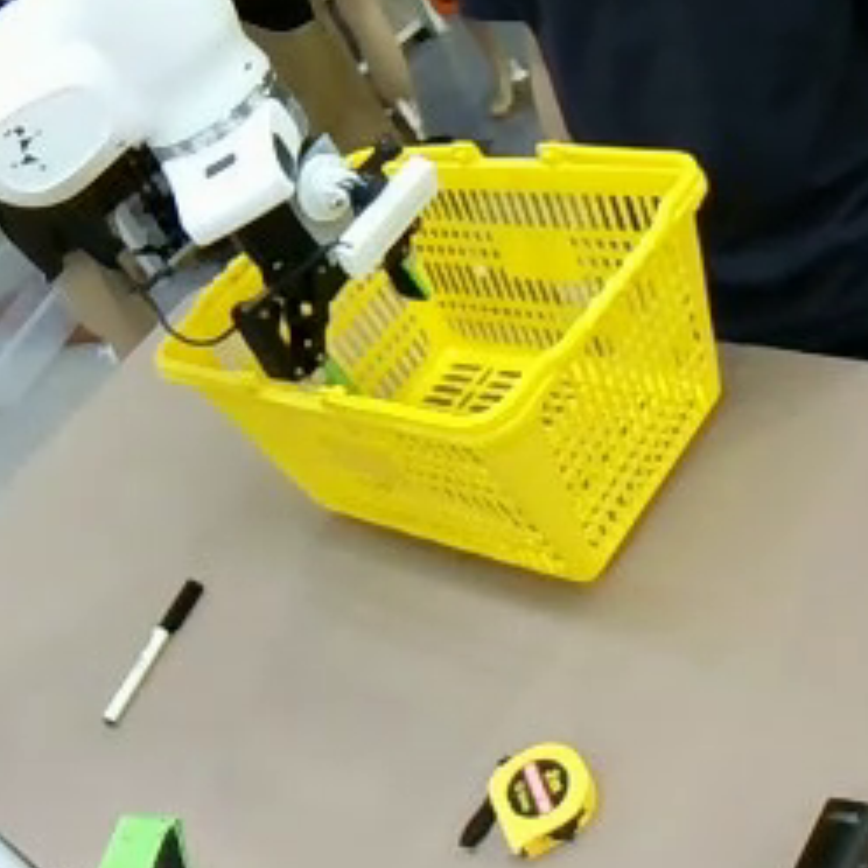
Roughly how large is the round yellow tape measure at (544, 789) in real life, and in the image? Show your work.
Real span ≈ 6.7 cm
Edge pixels: (515, 849), (567, 746)
Span in pixels = sqrt((567 - 515)^2 + (849 - 746)^2) = 115 px
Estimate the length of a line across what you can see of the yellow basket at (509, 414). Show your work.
Real span ≈ 38.8 cm
Edge pixels: (162, 364), (715, 364)
Span in pixels = 715 - 162 = 553 px
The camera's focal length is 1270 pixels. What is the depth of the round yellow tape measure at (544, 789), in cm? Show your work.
Distance from the camera = focal length * real span / span in pixels = 1270 * 6.7 / 115 = 74.0 cm
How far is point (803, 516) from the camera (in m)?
0.801
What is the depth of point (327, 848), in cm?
75.8
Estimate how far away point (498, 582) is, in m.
0.869
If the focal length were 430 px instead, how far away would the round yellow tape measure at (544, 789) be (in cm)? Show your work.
Distance from the camera = focal length * real span / span in pixels = 430 * 6.7 / 115 = 25.1 cm
